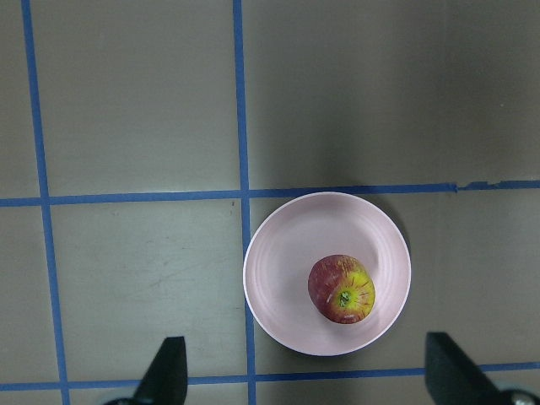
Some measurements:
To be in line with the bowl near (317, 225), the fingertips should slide 4.2cm to the right.
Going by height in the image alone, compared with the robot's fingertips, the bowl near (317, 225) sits higher.
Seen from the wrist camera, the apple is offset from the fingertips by 5.9cm to the right.
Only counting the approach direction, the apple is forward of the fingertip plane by 24.7cm.
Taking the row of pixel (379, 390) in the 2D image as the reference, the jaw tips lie above it.
